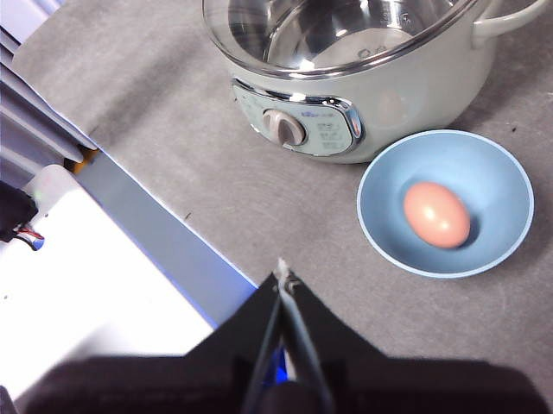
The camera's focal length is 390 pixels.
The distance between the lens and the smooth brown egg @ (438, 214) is 30.4 centimeters.
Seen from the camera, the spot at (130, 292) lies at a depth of 40.9 centimeters.
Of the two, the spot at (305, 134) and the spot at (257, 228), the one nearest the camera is the spot at (305, 134).
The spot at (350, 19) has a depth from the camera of 43.8 centimeters.
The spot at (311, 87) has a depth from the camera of 28.4 centimeters.
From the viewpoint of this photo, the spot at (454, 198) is 30.7 centimeters away.
